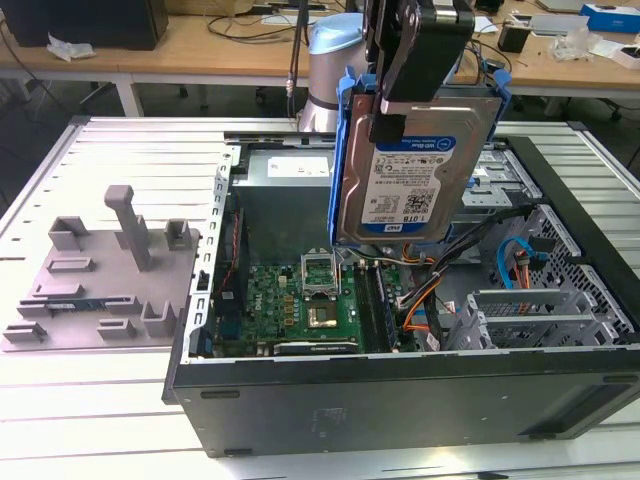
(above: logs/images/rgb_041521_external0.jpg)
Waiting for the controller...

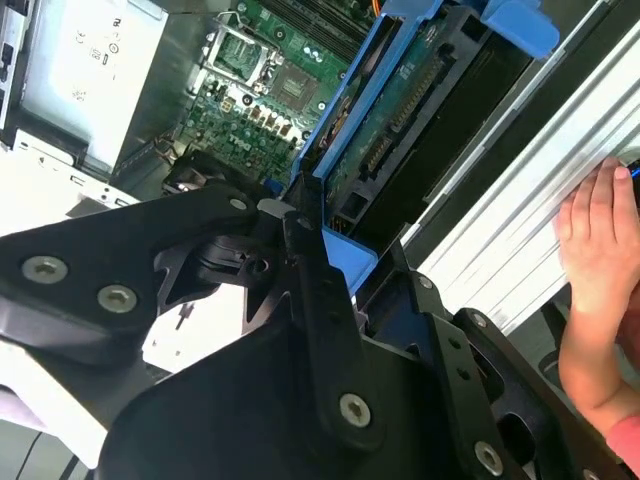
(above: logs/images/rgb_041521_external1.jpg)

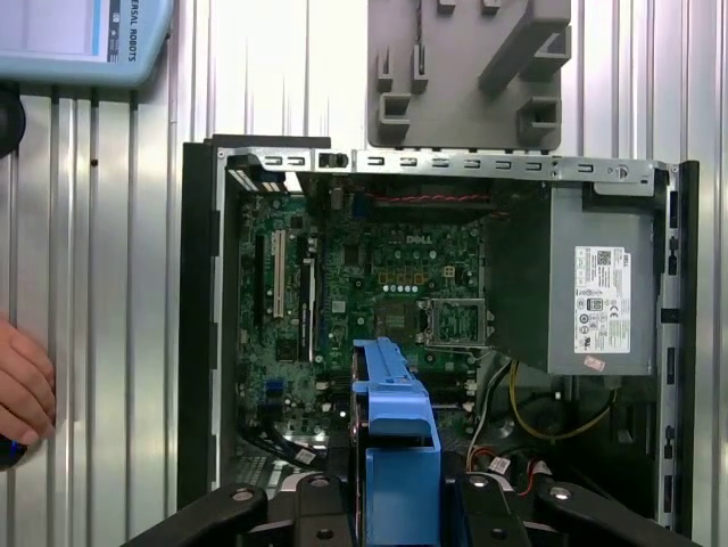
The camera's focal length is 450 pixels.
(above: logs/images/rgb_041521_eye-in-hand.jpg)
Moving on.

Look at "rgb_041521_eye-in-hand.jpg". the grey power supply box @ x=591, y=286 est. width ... 15 centimeters
